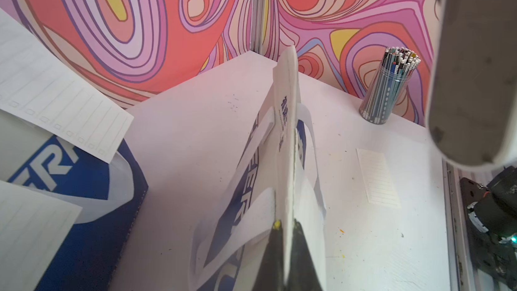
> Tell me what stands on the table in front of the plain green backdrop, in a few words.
Backdrop isn't plain green; it's multicoloured swirls. A container of thin sticks or pens.
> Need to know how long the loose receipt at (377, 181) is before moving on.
Best guess, 130 millimeters.
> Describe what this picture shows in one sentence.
A gripper is over a pale table with a blue and white printed item in front of it, slips of white paper to the left and right, a container of thin sticks or pens near the back, and a colourful swirly pattern behind.
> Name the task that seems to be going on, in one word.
Packing
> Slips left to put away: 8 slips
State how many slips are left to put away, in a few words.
8 slips
